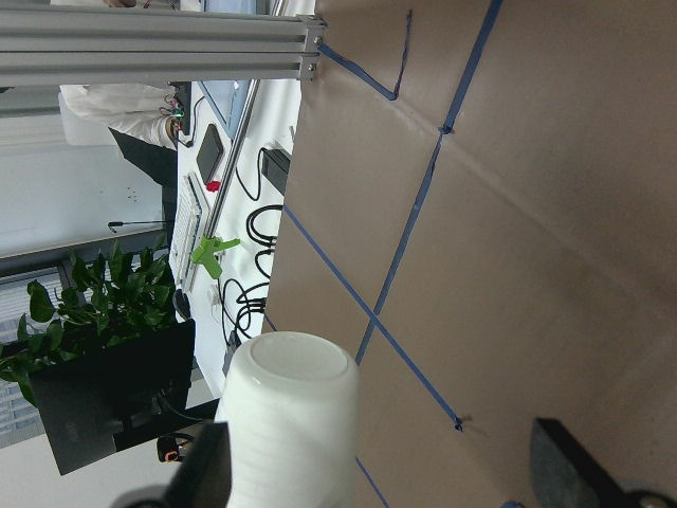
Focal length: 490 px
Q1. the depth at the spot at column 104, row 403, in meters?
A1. 1.042

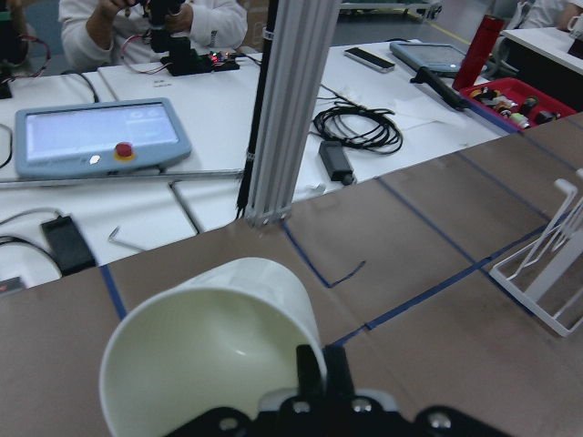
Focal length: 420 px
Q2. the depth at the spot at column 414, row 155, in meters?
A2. 1.064

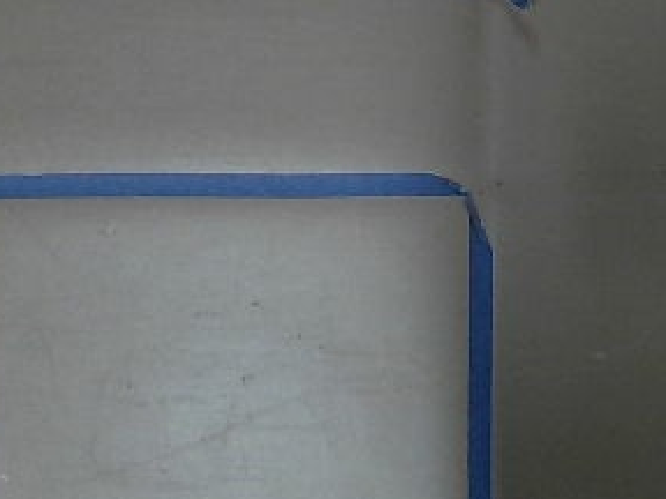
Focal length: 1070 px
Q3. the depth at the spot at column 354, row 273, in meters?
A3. 0.462

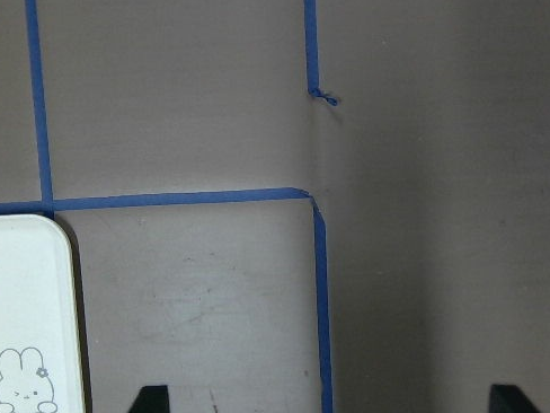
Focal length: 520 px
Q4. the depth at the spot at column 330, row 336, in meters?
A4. 0.468

